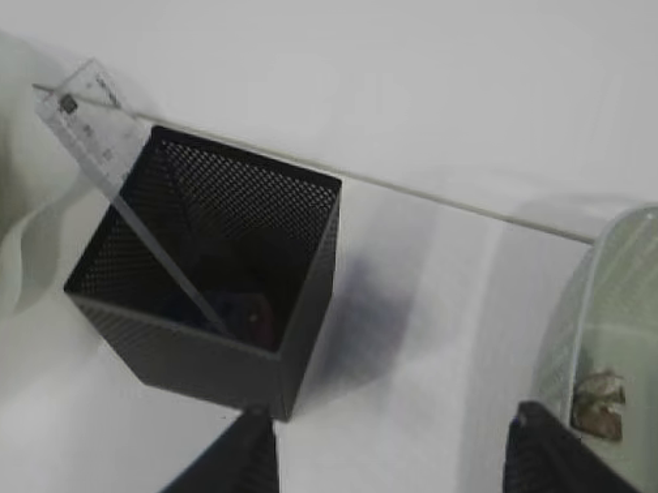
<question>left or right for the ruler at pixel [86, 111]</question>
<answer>left</answer>
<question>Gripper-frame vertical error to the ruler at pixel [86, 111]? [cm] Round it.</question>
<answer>up 4</answer>
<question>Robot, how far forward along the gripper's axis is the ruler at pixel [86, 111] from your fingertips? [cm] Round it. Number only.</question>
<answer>11</answer>
